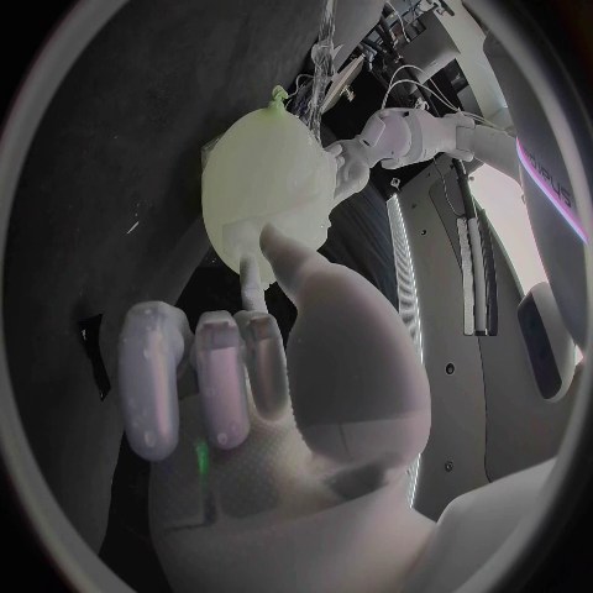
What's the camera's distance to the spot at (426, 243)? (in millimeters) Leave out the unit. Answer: 1437
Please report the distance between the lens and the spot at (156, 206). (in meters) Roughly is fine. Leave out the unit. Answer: 0.12
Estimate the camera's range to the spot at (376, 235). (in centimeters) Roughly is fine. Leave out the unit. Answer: 166
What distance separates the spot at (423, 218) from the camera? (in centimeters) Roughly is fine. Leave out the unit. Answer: 154
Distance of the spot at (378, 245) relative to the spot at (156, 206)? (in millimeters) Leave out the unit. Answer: 1880
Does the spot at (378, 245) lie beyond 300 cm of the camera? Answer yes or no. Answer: no
